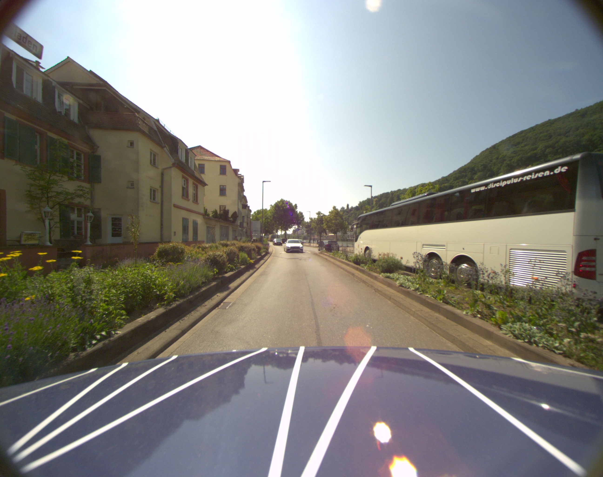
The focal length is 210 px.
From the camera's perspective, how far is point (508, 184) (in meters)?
5.55

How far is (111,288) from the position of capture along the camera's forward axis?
346 centimetres

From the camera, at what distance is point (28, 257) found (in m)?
7.24

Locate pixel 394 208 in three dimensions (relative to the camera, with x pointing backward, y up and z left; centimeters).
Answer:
(-1098, 167, -479)

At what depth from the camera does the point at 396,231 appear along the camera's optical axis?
10.7 metres

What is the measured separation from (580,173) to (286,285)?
24.5ft

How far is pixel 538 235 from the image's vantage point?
480cm

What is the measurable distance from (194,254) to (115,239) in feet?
28.9

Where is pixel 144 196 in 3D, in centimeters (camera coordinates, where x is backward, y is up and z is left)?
(-1375, 289, 1027)

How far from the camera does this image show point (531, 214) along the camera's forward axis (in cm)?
551

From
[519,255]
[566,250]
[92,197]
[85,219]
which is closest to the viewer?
[566,250]

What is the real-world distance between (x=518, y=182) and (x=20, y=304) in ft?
30.2

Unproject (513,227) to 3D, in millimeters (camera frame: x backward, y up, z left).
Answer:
(-5337, 332, -5309)

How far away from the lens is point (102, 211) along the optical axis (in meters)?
13.0

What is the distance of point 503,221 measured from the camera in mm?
5715

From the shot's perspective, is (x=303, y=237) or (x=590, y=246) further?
(x=303, y=237)

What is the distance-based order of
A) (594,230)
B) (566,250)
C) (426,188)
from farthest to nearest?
(426,188), (566,250), (594,230)

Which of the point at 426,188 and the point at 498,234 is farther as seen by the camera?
the point at 426,188

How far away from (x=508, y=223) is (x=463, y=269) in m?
1.94

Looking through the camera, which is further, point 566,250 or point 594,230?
point 566,250

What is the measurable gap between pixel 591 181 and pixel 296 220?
6906cm

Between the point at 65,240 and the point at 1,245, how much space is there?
8.26 ft

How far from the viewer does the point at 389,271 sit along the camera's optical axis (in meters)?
7.29
